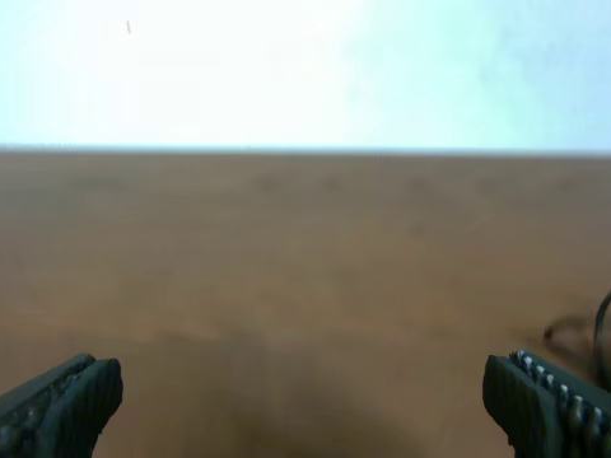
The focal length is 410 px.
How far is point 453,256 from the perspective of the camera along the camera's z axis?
1.377 ft

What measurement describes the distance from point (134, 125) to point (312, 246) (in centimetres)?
34.5

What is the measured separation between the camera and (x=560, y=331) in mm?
341

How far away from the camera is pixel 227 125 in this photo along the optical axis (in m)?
0.597

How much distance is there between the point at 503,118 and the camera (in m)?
0.593

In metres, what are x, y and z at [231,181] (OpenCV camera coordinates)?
(-0.098, -0.063, 0.543)

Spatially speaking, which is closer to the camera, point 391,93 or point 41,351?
point 41,351

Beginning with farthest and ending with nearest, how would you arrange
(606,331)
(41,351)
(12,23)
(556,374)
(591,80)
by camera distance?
(591,80), (12,23), (606,331), (41,351), (556,374)

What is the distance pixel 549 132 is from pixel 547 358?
411 mm

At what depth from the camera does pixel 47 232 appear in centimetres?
44.8

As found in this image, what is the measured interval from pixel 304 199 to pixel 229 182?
0.106 m

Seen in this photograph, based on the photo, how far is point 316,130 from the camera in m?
0.601

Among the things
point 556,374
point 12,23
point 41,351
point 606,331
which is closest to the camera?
point 556,374

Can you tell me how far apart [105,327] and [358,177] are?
0.354 m

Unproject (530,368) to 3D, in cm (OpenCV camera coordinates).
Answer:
(4.7, 2.9, 8.5)

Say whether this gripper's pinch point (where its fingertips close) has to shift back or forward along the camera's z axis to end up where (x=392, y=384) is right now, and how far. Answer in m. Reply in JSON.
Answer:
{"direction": "forward", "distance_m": 0.204}

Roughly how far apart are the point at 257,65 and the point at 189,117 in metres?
0.124

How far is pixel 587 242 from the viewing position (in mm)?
441

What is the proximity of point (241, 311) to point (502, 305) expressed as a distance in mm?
229

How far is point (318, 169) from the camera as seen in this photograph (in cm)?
57.2

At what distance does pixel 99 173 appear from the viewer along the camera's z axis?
0.559 meters

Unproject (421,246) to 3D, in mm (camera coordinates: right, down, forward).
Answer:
(122, 18, 433)

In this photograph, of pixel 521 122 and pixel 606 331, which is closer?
pixel 606 331

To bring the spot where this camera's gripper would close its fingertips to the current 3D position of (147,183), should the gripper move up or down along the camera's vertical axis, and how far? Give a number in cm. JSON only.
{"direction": "up", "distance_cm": 9.3}

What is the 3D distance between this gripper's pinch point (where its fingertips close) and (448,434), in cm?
22.2

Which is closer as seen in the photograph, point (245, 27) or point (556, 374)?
point (556, 374)

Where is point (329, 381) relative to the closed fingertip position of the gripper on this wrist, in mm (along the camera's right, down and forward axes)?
(18, 77, 206)
